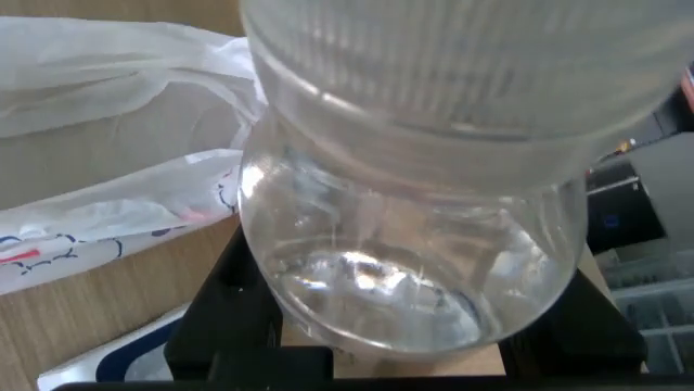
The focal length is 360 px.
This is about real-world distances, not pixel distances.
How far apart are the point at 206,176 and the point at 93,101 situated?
0.395ft

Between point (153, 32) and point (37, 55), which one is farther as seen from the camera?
point (153, 32)

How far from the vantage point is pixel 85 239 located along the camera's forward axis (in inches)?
8.66

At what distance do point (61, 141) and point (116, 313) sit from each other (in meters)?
0.146

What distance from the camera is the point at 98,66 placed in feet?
0.971

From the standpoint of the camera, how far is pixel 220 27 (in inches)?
18.45

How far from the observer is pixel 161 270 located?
31.1 cm

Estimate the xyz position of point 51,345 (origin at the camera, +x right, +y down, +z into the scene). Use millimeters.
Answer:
(-203, 105, 240)

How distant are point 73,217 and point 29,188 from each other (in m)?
0.085

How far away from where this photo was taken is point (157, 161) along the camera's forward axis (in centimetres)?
33.8

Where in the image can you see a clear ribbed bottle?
[412, 239]

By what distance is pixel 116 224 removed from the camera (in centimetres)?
23.2

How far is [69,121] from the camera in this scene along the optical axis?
0.292m

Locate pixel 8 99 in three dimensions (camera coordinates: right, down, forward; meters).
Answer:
(-0.239, -0.066, 0.248)

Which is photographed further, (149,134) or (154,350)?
(149,134)

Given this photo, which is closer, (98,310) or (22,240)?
(22,240)

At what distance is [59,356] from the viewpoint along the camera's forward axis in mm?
241

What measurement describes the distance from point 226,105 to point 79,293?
23.7 cm
